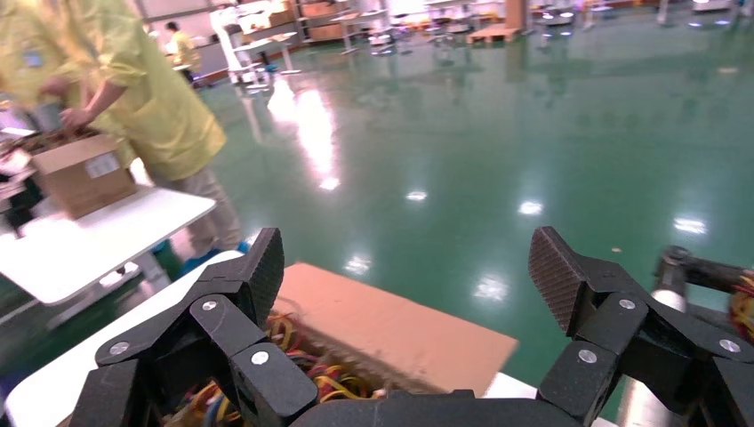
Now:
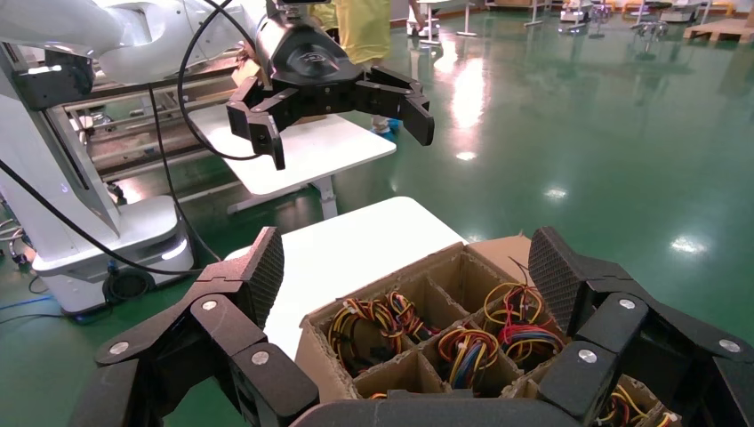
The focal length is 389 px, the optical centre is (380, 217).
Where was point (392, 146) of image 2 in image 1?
[212, 203]
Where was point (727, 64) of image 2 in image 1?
[505, 58]
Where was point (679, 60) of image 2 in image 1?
[472, 61]
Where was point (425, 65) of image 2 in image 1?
[259, 109]
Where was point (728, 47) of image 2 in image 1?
[500, 45]
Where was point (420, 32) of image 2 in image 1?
[245, 79]
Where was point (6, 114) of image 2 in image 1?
out of view
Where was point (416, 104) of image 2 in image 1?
moved
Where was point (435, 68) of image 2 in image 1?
[269, 109]
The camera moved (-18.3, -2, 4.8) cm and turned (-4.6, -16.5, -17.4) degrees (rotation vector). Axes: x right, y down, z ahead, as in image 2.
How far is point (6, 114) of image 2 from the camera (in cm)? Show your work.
Match in image 1: out of view, so can't triangulate
Depth ≈ 113.9 cm
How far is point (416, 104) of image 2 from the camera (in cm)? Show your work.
Match in image 1: it moved, so can't triangulate
Depth ≈ 28.1 cm
